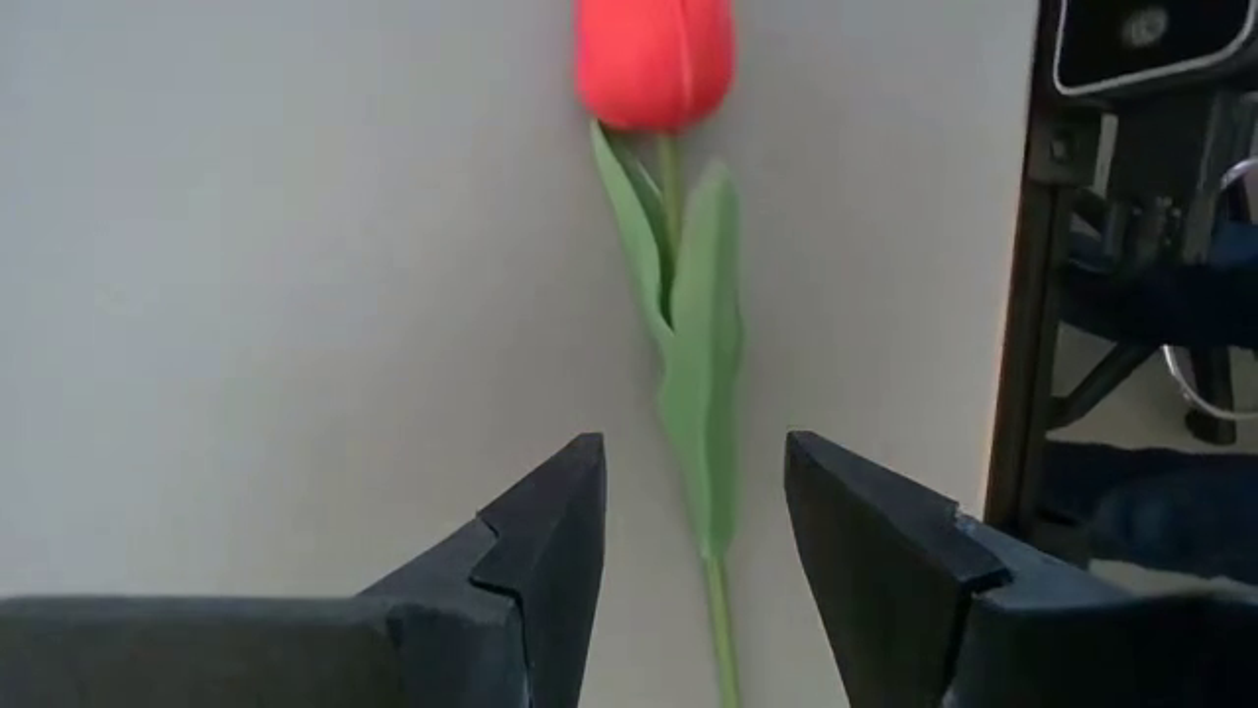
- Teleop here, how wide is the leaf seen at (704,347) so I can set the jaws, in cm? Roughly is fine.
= 2
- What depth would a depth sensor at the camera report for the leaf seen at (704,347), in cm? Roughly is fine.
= 14
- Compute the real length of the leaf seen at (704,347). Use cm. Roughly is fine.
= 9
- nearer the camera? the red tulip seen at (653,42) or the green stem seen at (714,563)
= red tulip
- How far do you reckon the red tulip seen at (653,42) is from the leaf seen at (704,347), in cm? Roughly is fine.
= 6
